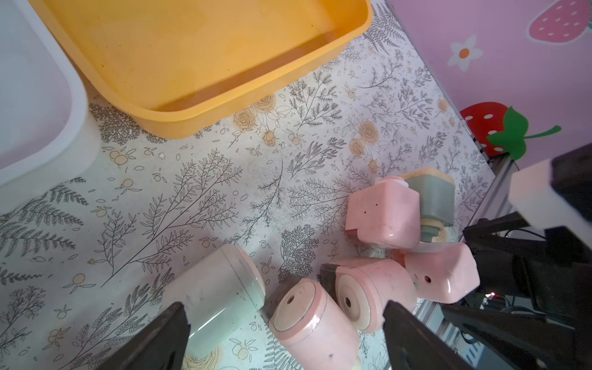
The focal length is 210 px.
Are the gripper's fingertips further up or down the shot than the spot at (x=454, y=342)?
up

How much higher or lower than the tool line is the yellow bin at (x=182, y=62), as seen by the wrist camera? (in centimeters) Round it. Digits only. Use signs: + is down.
-10

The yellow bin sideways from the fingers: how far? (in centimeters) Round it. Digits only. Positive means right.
-13

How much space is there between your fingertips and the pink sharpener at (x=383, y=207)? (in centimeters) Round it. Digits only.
17

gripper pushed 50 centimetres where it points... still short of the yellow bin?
nope

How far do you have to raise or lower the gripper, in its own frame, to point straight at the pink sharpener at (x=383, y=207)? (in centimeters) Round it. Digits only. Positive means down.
3

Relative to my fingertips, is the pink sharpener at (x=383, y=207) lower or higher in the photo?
higher

